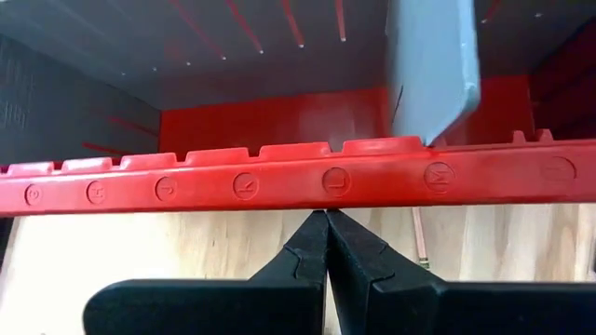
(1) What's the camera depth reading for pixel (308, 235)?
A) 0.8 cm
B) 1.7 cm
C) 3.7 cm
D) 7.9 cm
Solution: D
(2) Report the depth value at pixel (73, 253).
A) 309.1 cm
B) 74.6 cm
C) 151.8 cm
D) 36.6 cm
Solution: D
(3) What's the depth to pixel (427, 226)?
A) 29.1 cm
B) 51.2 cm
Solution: A
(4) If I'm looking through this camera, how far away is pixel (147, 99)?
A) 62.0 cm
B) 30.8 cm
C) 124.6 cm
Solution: B
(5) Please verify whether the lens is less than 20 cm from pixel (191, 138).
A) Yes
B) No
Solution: B
